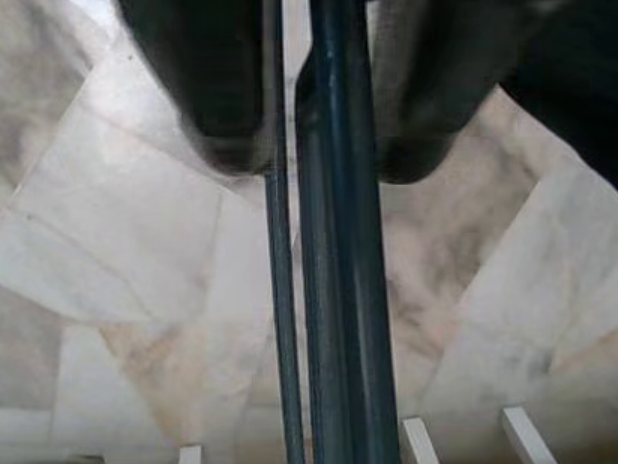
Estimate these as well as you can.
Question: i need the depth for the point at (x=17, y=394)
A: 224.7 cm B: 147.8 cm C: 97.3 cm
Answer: C

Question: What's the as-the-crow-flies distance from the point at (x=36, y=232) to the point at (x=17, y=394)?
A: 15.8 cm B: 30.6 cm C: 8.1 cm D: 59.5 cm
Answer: B

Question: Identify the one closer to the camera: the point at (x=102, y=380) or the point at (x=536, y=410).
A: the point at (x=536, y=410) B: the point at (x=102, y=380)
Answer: B

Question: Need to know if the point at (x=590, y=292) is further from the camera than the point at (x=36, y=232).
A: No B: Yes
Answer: B

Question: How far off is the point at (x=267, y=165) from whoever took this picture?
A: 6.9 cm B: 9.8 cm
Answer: B

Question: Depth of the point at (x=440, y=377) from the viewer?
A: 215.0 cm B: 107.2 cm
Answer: B

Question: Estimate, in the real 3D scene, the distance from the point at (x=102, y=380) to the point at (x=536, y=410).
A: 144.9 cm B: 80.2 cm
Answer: B

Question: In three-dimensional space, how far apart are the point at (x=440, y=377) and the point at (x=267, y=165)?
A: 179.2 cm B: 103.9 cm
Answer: B

